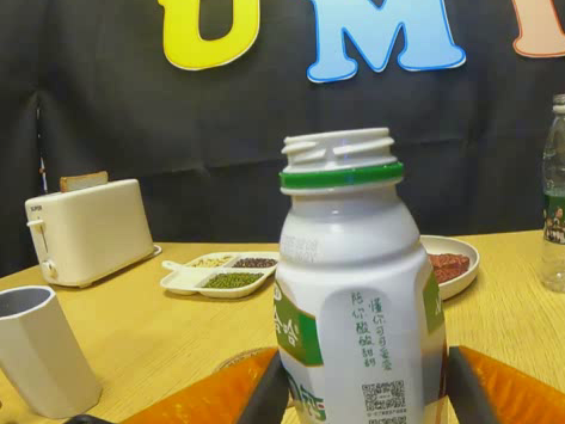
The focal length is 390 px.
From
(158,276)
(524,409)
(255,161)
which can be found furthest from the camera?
(255,161)

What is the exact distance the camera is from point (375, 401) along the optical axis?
0.352ft

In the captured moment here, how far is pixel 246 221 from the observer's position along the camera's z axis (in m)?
0.986

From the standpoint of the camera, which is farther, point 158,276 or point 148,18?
point 148,18

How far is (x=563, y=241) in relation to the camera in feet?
1.017

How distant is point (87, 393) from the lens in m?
0.250

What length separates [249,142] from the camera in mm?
947

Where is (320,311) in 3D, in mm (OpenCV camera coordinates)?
(10, 32, 108)

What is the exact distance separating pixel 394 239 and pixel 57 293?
0.659 m

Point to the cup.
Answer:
[35, 350]

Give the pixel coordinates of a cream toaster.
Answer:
(90, 232)

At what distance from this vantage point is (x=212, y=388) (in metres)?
0.115

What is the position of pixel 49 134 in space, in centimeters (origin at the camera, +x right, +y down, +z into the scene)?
(-87.3, -30.3, 122.6)

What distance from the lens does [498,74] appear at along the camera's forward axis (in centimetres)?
70.5

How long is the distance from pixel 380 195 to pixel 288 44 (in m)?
0.887

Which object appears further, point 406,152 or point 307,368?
point 406,152

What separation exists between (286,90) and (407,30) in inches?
12.82

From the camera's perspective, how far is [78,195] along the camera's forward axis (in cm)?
64.3

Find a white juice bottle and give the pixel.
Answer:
(363, 330)

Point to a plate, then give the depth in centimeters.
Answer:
(458, 263), 42.2 centimeters
